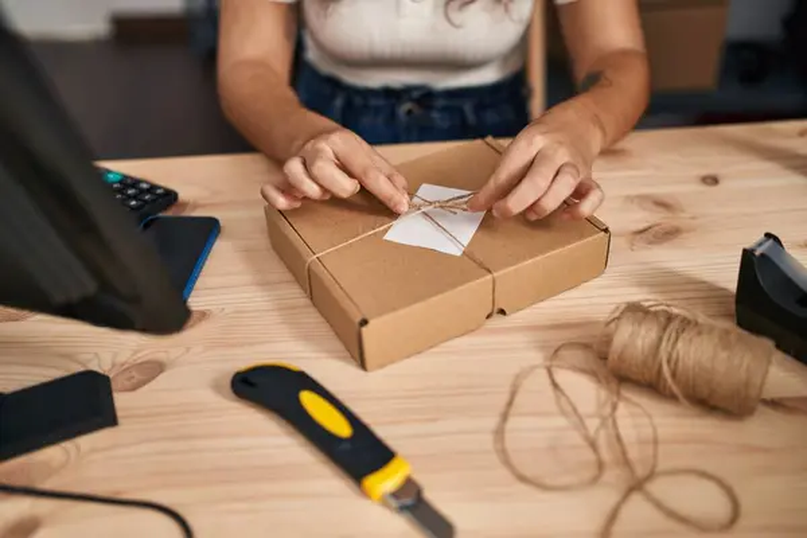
| the box lid-the jeans waistband closer to camera | The box lid. |
| estimated depth of the cardboard box seen at 420,277 | 976 mm. |
| the blue denim jeans or pixel 463,154 in front | Pixel 463,154. |
| pixel 694,343 z-depth | 910 mm. |
| pixel 482,318 distance from viewpoint | 994 mm. |
| pixel 35,379 z distance from camera | 984 mm. |
